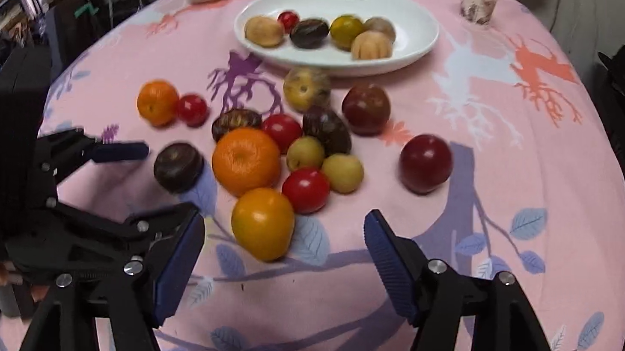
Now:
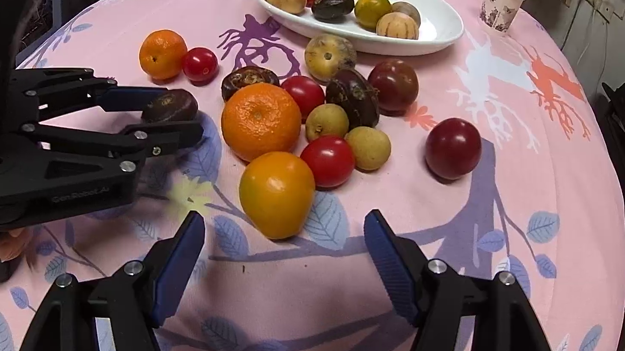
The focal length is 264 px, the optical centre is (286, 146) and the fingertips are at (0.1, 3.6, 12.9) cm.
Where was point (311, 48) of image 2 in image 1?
[288, 83]
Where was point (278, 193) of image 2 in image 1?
[262, 224]
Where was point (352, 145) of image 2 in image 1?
[326, 173]
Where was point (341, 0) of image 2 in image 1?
[314, 27]
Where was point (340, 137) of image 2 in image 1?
[315, 168]
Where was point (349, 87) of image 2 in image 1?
[319, 121]
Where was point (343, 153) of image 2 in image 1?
[317, 183]
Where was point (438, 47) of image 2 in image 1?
[413, 59]
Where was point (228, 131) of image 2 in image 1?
[218, 173]
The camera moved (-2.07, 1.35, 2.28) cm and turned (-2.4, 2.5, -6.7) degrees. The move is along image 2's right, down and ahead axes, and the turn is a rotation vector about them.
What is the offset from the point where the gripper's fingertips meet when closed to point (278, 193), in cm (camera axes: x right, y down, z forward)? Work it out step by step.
Same point in image 1: (262, 224)
Lens distortion: small
Corrected for the turn = (262, 224) rotated by (2.4, -2.5, 6.7) degrees = (242, 209)
Disparity in x = 242 - 278 = -36 px
Pixels from centre = 242 - 286 = -44 px
Depth = (focal length * move right - pixels from centre * move ahead) / disparity = (264 * (-2.07) - (-44) * 2.28) / (-36) = (-546.48 - (-100.32)) / (-36) = -446.16 / (-36) = 12.4 cm
Right of the camera = (x - centre x) * depth / focal length = (278 - 286) * 12.4 / 264 = -0.4 cm
Down from the camera = (y - centre y) * depth / focal length = (193 - 146) * 12.4 / 264 = 2.2 cm
Offset = (right, down, depth) - fingertips = (-0.4, 2.2, 12.4) - (0.1, 3.6, 12.9) = (-0.5, -1.4, -0.5) cm
Between the fingers? maybe
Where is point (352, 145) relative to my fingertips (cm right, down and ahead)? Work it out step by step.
Same point in image 1: (326, 173)
Lens distortion: small
Corrected for the turn = (326, 173) rotated by (2.4, -2.5, 6.7) degrees = (311, 166)
Disparity in x = 311 - 352 = -41 px
Pixels from centre = 311 - 286 = 25 px
Depth = (focal length * move right - pixels from centre * move ahead) / disparity = (264 * (-2.07) - 25 * 2.28) / (-41) = (-546.48 - 57) / (-41) = -603.48 / (-41) = 14.7 cm
Right of the camera = (x - centre x) * depth / focal length = (352 - 286) * 14.7 / 264 = 3.7 cm
Down from the camera = (y - centre y) * depth / focal length = (145 - 146) * 14.7 / 264 = -0.1 cm
Offset = (right, down, depth) - fingertips = (3.7, -0.1, 14.7) - (0.1, 3.6, 12.9) = (3.6, -3.7, 1.8) cm
Between the fingers? no
